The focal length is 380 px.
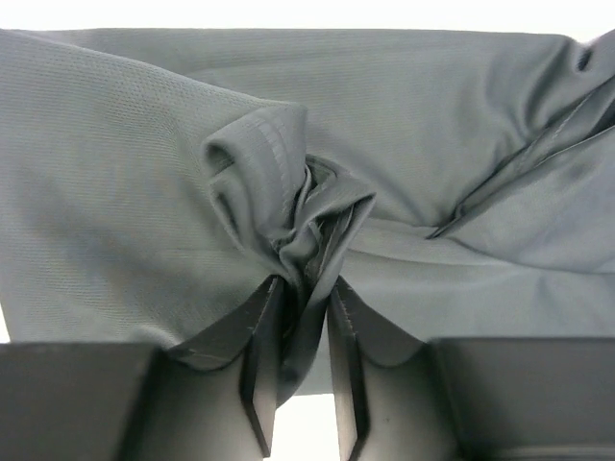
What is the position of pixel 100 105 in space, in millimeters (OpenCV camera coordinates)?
(-74, -45, 135)

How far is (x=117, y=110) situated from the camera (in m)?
0.135

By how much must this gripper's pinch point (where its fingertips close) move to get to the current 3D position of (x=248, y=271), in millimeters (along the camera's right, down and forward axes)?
(-24, -3, 12)

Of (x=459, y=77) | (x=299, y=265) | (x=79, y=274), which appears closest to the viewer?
(x=299, y=265)

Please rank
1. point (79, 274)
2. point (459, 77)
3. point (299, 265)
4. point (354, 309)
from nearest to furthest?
point (354, 309), point (299, 265), point (79, 274), point (459, 77)

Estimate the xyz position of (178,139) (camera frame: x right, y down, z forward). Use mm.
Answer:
(-45, -32, 135)

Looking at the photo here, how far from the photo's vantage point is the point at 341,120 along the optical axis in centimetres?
17.3

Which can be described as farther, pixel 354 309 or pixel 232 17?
pixel 232 17

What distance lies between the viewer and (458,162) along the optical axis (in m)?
0.187

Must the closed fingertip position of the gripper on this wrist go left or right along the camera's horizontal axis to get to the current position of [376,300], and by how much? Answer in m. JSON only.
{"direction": "right", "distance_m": 0.037}

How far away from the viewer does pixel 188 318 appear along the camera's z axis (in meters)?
0.159

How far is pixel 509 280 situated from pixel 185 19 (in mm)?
207

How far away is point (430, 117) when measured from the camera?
17.9 centimetres

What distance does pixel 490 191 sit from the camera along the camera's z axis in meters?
0.189

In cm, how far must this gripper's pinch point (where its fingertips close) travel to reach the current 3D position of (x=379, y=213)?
5.9

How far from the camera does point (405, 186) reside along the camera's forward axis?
186 millimetres

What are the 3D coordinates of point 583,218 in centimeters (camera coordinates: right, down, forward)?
(14.2, -0.5, 18.9)

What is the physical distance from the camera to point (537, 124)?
7.21 inches

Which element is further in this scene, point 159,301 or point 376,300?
point 376,300

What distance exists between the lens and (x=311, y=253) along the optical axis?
0.404ft

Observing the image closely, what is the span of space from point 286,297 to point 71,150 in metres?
0.099

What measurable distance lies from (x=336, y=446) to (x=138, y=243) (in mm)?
191

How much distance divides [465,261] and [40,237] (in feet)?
0.609

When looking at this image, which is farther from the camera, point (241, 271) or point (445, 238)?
point (445, 238)

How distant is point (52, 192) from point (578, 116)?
9.13 inches

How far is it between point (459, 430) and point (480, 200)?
0.589 feet

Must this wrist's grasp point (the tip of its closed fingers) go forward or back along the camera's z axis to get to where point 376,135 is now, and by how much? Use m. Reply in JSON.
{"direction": "forward", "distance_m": 0.028}
